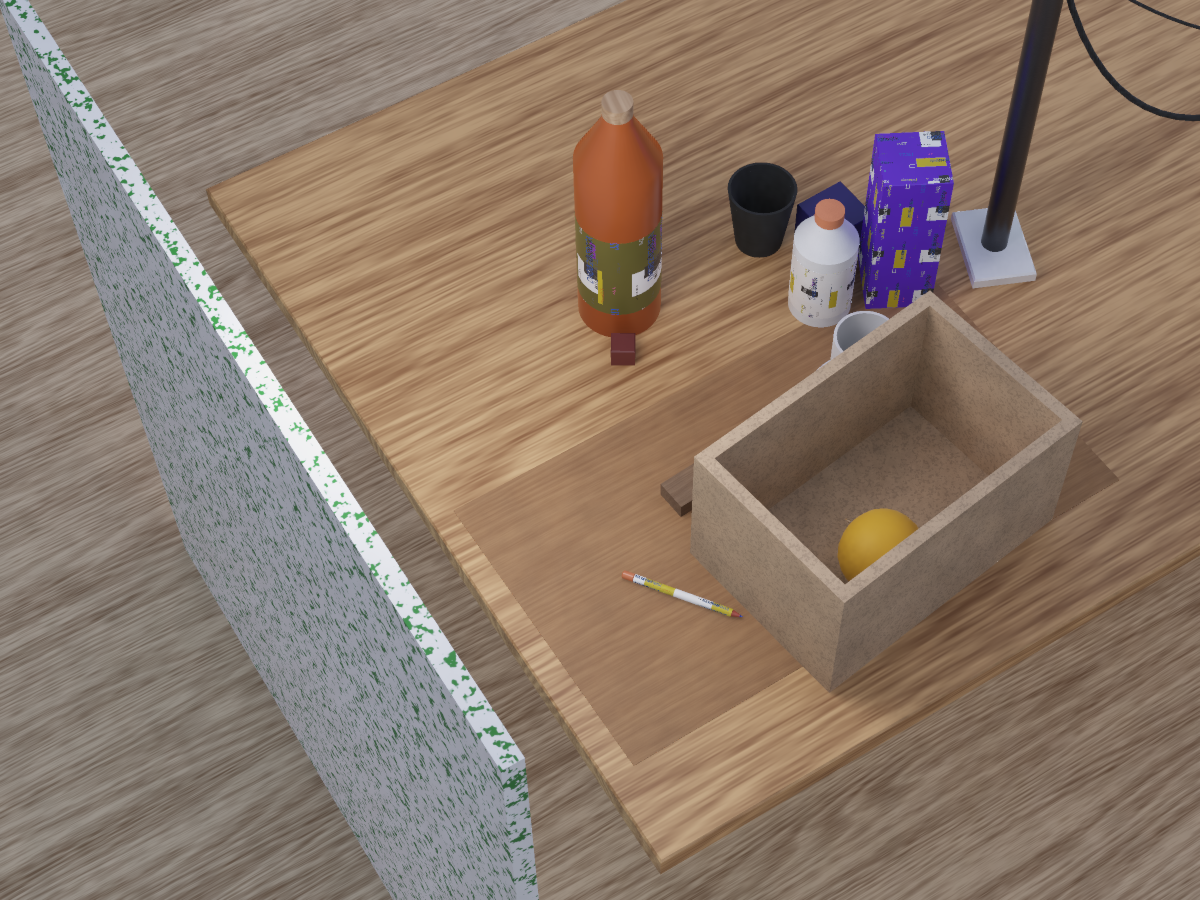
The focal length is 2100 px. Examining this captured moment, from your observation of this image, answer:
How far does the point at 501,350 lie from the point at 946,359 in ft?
1.54

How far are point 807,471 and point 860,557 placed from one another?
14.4cm

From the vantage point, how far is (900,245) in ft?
7.02

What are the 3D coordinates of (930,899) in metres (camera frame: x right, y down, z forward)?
(0.401, 0.545, 2.549)

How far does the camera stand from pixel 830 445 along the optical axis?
2.08 meters

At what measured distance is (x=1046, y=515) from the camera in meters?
2.06

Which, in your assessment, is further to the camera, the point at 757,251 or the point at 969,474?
the point at 757,251

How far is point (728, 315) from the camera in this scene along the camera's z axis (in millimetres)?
2225

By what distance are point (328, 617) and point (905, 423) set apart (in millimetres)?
623

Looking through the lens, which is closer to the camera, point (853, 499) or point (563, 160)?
point (853, 499)

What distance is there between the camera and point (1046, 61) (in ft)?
6.61

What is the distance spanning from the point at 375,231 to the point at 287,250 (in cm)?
9.8

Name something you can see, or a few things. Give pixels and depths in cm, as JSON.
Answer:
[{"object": "cup", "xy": [761, 207], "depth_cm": 227.7}, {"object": "bottle", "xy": [823, 266], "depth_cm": 213.0}]

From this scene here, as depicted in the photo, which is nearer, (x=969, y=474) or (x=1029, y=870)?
(x=969, y=474)

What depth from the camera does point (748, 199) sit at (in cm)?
226.6

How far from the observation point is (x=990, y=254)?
88.47 inches

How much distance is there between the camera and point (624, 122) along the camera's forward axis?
198.1cm

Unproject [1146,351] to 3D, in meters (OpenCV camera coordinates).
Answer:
(0.570, -0.103, 2.191)
